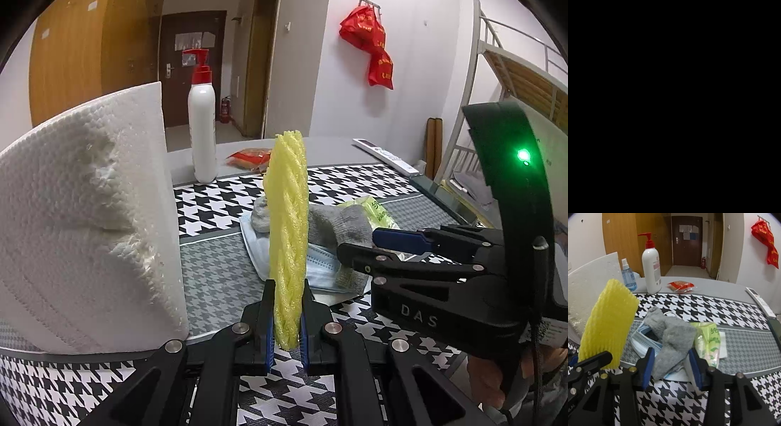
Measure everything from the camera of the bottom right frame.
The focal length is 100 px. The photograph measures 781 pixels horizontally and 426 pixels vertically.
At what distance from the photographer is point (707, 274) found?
2686mm

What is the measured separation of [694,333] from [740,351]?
116mm

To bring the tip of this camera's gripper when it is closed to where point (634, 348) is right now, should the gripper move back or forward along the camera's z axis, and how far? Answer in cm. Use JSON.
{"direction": "forward", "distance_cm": 2.2}

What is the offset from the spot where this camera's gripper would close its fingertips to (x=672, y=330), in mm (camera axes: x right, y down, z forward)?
(0, -29, 3)

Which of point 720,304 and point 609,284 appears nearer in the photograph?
point 609,284

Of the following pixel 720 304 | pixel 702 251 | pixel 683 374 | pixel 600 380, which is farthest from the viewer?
pixel 702 251

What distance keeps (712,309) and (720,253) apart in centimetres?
257.8

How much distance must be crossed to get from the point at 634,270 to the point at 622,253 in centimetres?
33.0

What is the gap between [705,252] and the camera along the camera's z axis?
2853 millimetres

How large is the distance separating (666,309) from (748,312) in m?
0.247

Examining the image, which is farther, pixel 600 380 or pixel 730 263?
pixel 730 263

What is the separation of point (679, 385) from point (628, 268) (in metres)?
0.368

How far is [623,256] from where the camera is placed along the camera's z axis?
108.4 centimetres

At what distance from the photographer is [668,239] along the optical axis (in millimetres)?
2309

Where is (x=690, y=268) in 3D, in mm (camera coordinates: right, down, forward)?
(552, -1698, 3038)

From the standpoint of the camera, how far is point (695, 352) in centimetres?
10.5

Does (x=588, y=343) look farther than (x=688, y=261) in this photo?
No

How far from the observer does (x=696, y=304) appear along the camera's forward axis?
0.879 ft

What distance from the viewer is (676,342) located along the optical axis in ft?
0.404

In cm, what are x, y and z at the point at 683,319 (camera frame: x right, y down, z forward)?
(2.0, -0.1, 22.6)

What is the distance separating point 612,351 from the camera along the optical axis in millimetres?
102

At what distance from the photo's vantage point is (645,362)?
3.33 inches

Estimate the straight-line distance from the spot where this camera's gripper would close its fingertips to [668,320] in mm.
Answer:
50

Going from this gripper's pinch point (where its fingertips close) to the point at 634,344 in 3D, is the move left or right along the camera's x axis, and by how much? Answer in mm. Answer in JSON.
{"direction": "left", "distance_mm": 61}

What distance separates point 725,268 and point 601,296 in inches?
69.40

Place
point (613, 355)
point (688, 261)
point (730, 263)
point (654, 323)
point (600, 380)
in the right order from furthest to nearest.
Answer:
point (688, 261), point (730, 263), point (654, 323), point (613, 355), point (600, 380)

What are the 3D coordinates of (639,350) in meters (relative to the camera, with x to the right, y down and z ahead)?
(-0.055, 0.047, 0.143)
